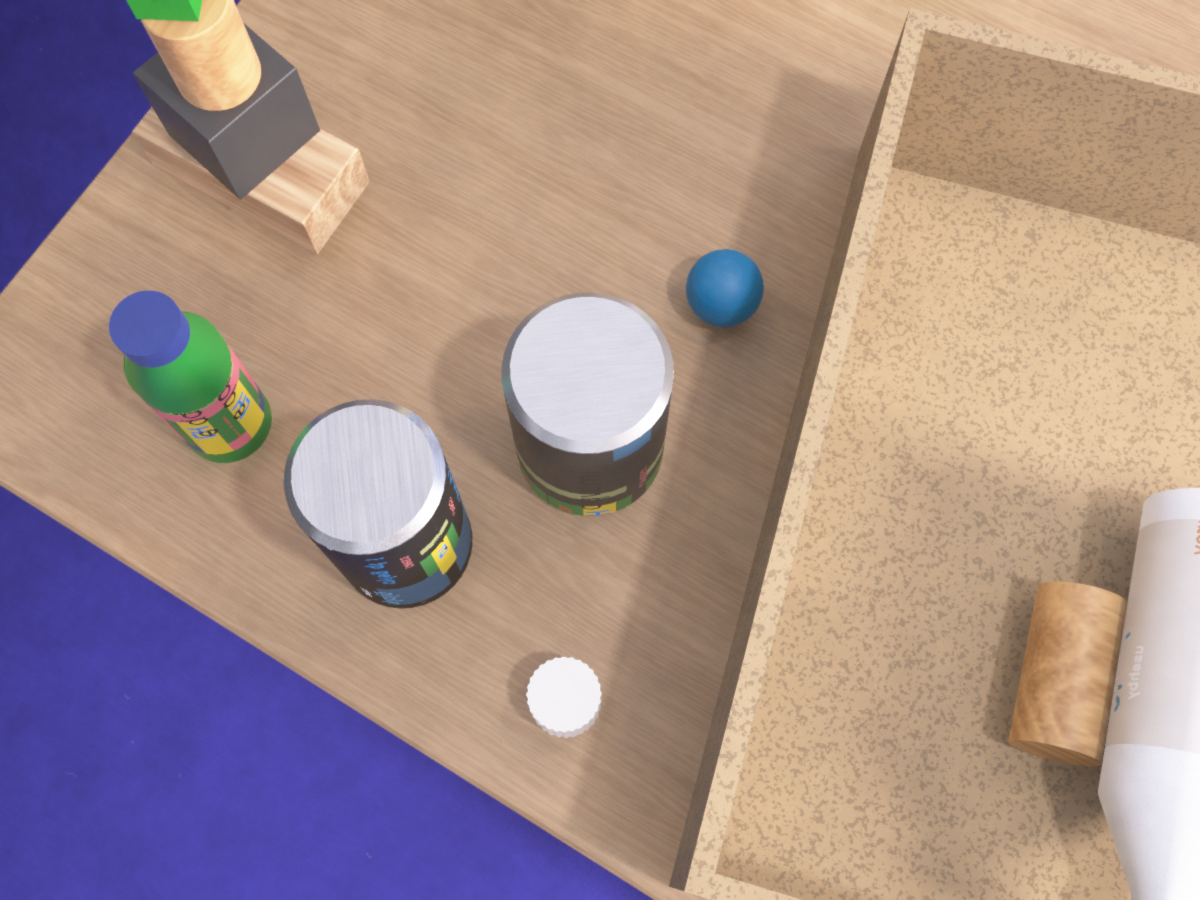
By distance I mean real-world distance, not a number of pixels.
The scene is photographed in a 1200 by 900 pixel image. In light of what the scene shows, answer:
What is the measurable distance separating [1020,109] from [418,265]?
0.313 meters

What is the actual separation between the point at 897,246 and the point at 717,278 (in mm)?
112

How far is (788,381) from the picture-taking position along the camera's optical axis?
661 millimetres

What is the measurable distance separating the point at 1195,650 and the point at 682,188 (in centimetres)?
34.3

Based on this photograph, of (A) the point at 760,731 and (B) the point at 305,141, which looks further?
(B) the point at 305,141

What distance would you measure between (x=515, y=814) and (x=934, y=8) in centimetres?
92.1

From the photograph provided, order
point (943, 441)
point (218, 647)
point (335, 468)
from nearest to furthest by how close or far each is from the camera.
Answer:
point (335, 468) < point (943, 441) < point (218, 647)

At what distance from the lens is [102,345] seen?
66.8cm

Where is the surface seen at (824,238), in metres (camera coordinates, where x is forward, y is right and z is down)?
(0.686, 0.120, -0.113)

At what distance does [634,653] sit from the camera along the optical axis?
0.617m

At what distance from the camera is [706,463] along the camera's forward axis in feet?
2.122

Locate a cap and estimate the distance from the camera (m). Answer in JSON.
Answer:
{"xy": [564, 697], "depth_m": 0.584}

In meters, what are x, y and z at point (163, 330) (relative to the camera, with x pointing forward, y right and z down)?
(0.535, -0.182, -0.050)

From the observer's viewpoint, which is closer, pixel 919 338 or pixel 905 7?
pixel 919 338

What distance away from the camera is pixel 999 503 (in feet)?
2.089

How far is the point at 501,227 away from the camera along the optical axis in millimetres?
688

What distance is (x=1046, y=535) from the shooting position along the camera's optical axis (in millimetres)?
632

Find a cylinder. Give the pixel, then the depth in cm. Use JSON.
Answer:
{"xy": [1069, 673], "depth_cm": 57.2}

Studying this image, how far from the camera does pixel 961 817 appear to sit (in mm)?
590
